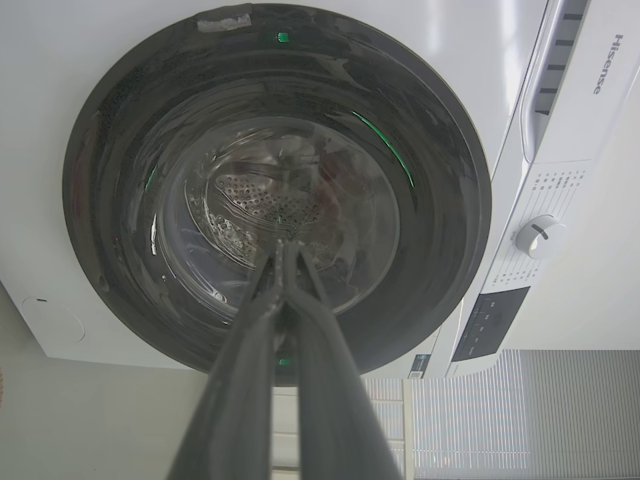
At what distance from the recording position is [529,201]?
1.356ft

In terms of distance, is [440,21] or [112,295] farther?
[112,295]

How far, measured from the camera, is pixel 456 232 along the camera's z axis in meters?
0.374

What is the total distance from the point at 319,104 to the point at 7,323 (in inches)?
25.04

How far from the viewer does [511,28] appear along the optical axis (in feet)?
0.959

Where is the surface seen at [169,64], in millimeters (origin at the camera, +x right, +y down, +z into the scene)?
(-138, -162, 285)

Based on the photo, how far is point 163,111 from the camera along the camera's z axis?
0.310 m

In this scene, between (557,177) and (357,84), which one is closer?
(357,84)

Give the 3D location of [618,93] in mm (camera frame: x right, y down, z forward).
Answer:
(310, -152, 348)

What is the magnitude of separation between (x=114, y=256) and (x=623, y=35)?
1.954ft

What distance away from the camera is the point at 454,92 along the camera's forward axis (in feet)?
1.018

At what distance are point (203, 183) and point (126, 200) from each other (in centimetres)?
9.5

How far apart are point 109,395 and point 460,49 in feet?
3.166

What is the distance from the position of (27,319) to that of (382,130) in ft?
2.135

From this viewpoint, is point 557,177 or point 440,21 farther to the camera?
point 557,177

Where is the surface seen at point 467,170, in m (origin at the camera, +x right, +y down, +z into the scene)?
(0.145, -0.069, 0.334)

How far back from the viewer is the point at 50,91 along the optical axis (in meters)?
0.331

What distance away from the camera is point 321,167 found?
0.415 m

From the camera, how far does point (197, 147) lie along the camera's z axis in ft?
1.176

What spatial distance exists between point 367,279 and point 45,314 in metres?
0.536

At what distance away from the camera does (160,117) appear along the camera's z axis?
314mm
